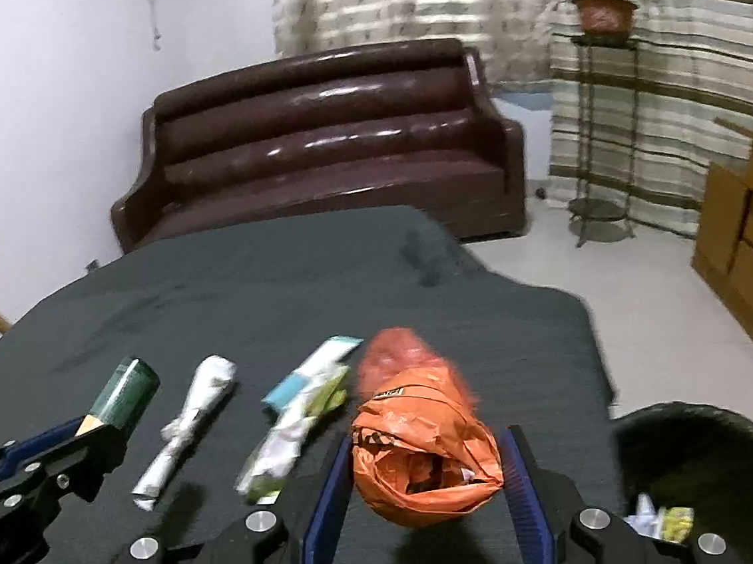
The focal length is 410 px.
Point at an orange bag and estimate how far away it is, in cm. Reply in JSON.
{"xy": [425, 459], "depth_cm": 11.0}
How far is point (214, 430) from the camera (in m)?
0.221
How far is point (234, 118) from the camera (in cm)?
164.9
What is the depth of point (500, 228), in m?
1.713
